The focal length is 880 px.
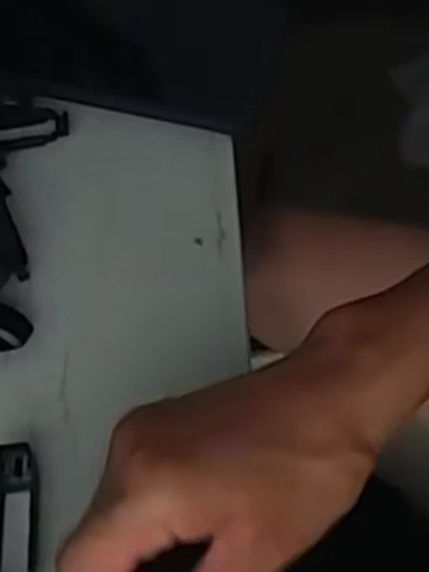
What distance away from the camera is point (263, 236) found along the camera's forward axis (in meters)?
0.498

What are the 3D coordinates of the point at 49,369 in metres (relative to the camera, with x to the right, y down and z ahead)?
(-0.069, 0.034, 0.381)

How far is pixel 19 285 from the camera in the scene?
15.42 inches

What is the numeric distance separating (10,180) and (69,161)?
0.029 m

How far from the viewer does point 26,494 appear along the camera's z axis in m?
0.364

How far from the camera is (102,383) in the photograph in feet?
1.245

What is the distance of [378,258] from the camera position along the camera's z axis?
0.500 metres

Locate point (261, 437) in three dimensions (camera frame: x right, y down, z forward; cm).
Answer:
(1.5, 4.7, 29.3)

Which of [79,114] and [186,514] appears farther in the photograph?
[79,114]

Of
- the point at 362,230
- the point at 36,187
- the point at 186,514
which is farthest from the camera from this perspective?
the point at 362,230

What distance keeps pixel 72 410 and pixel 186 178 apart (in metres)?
0.113

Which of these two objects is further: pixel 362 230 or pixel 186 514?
pixel 362 230

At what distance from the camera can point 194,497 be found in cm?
28.3

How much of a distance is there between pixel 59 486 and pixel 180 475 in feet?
0.327

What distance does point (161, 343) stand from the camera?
0.384 meters

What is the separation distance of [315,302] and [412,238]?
71mm

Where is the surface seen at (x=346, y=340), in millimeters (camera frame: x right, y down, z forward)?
(47, 19, 320)

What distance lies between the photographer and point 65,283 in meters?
0.394

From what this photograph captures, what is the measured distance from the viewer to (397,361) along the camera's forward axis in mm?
310

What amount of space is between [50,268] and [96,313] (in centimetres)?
3.0

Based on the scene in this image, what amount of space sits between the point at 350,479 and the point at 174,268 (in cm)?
13.5

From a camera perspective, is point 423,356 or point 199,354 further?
point 199,354

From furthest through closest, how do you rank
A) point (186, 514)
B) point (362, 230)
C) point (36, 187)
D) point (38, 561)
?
point (362, 230)
point (36, 187)
point (38, 561)
point (186, 514)
